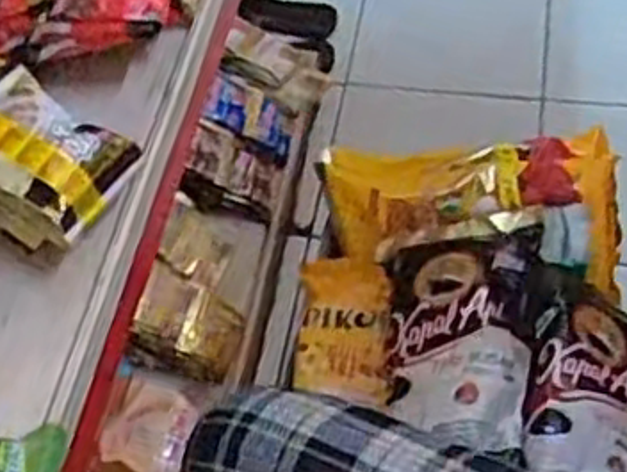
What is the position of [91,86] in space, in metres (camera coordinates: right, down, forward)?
(-0.181, -0.123, 0.890)

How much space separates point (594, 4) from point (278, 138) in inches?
26.75

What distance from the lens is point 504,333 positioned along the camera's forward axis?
0.790m

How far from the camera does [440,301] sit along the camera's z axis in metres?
0.809

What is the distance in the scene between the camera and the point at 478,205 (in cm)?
91.4

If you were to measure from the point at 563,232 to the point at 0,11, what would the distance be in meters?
0.488

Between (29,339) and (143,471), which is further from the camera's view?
(143,471)

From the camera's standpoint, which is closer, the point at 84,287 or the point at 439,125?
the point at 84,287

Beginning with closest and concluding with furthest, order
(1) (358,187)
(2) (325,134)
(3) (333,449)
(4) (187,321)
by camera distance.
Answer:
(3) (333,449) → (1) (358,187) → (4) (187,321) → (2) (325,134)

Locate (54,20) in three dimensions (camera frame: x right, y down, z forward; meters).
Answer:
(-0.200, -0.167, 0.840)

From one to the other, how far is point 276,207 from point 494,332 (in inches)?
24.34

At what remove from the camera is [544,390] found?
777 millimetres

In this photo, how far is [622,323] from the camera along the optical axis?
83.6 cm

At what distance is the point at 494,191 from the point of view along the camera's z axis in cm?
91.3

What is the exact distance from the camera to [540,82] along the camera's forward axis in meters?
1.838

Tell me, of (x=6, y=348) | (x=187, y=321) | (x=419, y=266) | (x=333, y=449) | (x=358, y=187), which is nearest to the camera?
(x=333, y=449)

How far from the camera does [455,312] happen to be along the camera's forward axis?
0.799m

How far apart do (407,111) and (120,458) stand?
0.766 metres

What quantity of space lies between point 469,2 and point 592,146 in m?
0.913

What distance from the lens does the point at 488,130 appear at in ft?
5.209

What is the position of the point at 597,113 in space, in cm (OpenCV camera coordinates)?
(41.0, -17.7, 151.8)

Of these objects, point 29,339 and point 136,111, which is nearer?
point 29,339

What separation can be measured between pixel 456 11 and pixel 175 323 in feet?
2.755
